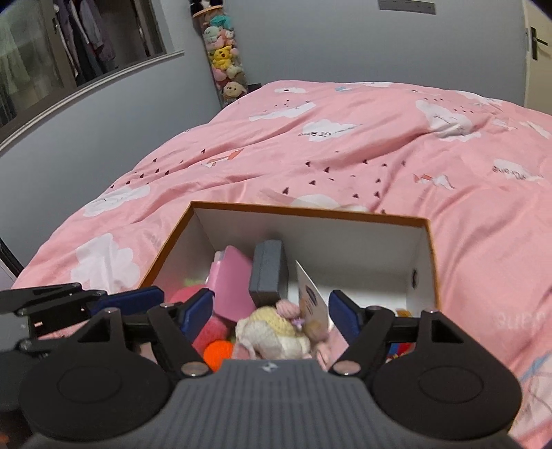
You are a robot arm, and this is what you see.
### What distance is the white card @ 311,294 from the camera at? Use a full sentence.
The distance between the lens and the white card @ 311,294 is 0.232m.

### Tell me how far into the scene the pink case @ 231,276 sits, measured from the camera. Use a full sentence.
In camera coordinates, the pink case @ 231,276 has a depth of 0.312m.

### Depth difference? the orange-rimmed box @ 311,216 vs. the knitted doll @ 273,328. Use a full sentence.
Relative to the camera, the orange-rimmed box @ 311,216 is deeper than the knitted doll @ 273,328 by 0.049m.

### Tell me the distance from the camera to the spot at pixel 75,280. Use a full sentence.
Along the camera's viewing axis, the spot at pixel 75,280 is 0.296m out.

### Say the depth of the orange ball @ 217,349. Use a full sentence.
The z-distance from the camera to the orange ball @ 217,349 is 0.252m.

### depth from camera for the grey box @ 269,269
Use a full sentence.
The z-distance from the camera to the grey box @ 269,269 is 0.285m.

